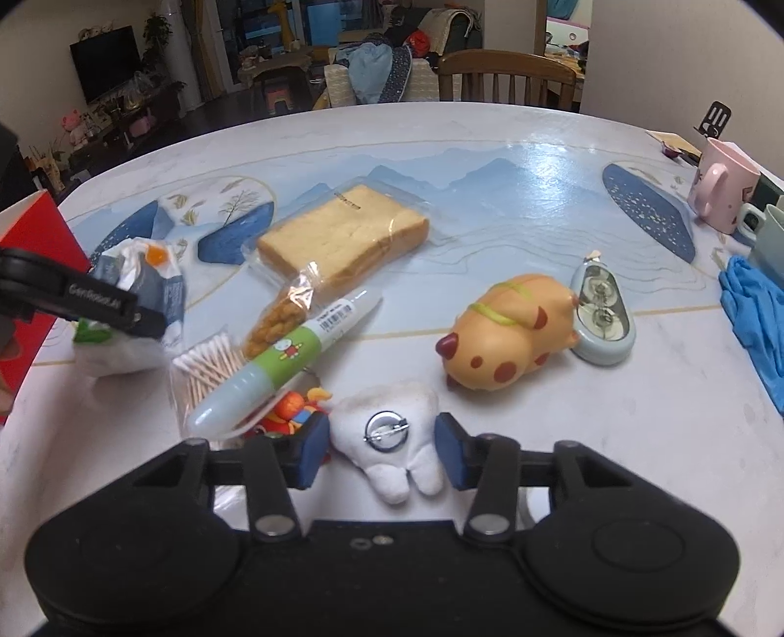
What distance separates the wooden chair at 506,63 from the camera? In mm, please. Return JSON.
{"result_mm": 812}
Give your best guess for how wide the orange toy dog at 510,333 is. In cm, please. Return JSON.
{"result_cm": 4.8}
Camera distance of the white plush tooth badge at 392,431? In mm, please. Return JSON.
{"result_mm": 142}
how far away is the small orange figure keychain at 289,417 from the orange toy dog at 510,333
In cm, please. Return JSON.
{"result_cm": 11.2}
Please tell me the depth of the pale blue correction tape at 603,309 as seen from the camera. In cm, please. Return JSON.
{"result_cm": 20.2}
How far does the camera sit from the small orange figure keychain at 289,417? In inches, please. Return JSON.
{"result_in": 6.6}
